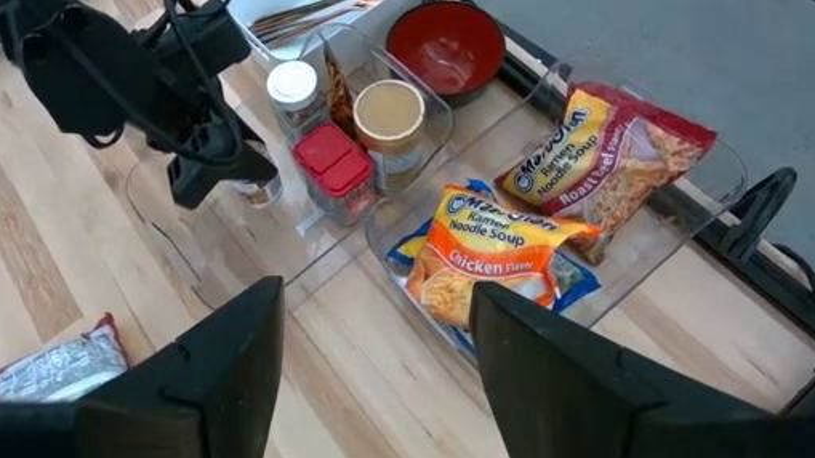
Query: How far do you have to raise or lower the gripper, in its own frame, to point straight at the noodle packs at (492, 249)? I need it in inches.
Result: You'd move 4.2 in down.
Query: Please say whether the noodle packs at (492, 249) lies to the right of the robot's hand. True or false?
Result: True.
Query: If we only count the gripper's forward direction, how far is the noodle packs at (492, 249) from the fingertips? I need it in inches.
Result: 10.2 in along the approach axis.
